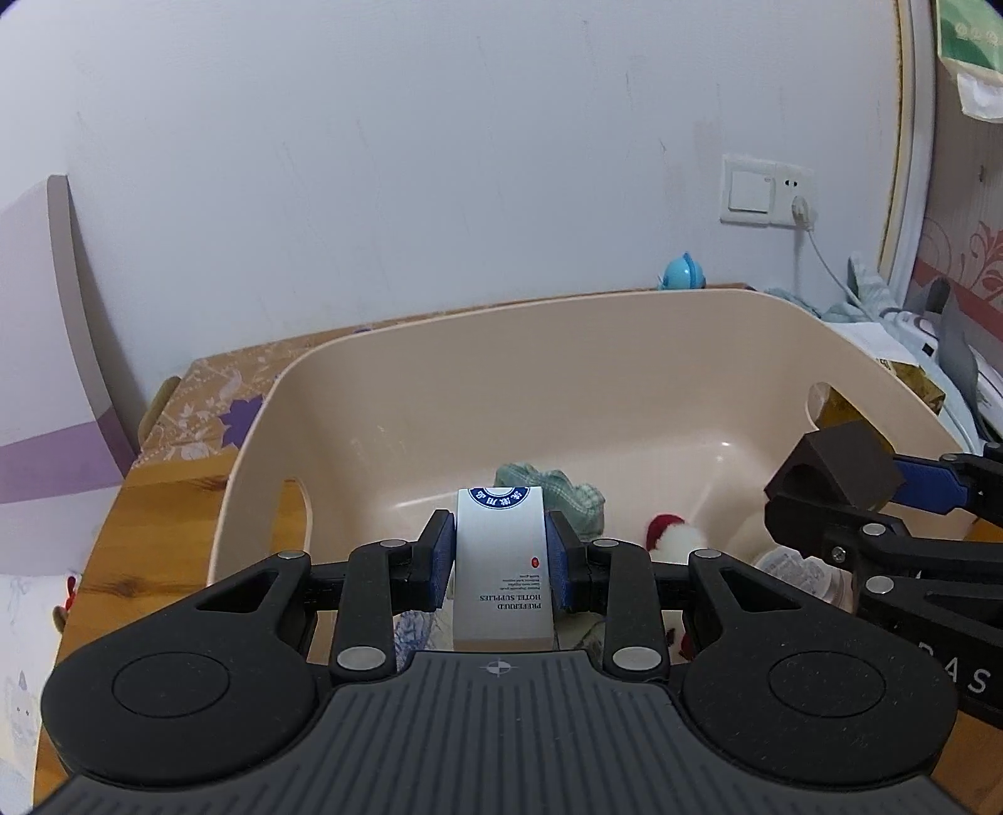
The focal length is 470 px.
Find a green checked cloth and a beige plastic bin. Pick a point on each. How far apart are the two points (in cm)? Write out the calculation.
Green checked cloth: pixel (580, 502), depth ≈ 22.5 cm
Beige plastic bin: pixel (670, 400), depth ≈ 29.4 cm
Difference in the image plane ≈ 9.0 cm
Depth difference = 29.4 - 22.5 = 6.9 cm
Total distance = √(difference in the image plane² + depth difference²) = √(9.0² + 6.9²) = 11.3 cm
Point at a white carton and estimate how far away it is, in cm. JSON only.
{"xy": [503, 609], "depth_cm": 12.5}
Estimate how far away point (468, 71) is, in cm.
37.8
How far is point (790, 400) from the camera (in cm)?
25.7
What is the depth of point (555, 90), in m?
0.404
